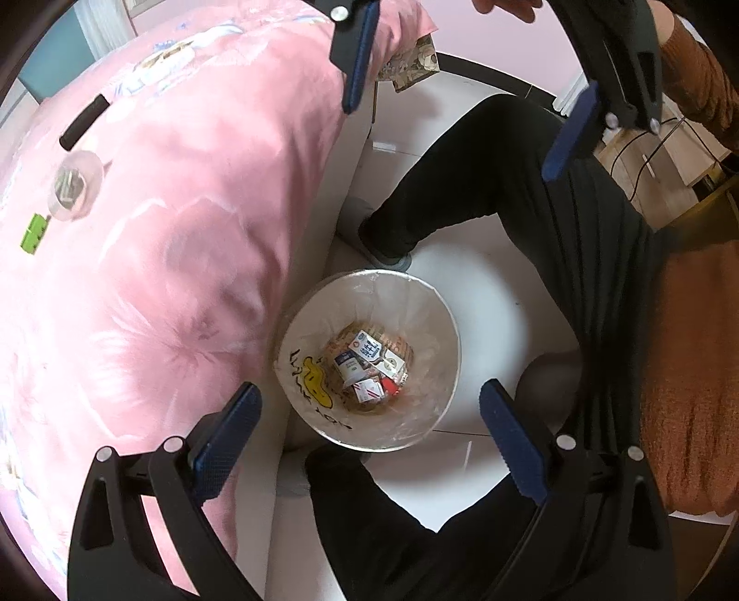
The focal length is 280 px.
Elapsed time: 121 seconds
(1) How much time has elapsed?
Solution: 121 seconds have elapsed.
(2) What depth does the camera see point 251,233 at (cm)? Answer in JSON.
Solution: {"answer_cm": 14.4}
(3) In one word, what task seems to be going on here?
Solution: Tidying
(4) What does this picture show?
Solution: A gripper's view looks down on a lined bin holding small packets, between a bed with a pink flowered cover and a seated person in dark trousers.
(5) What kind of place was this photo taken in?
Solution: It looks like a bedroom with a pale tiled floor.
(6) For the pink bed seen at 162,231 and point 418,323, whose distance to the camera is larger? Answer in JSON.
Solution: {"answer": "point 418,323"}
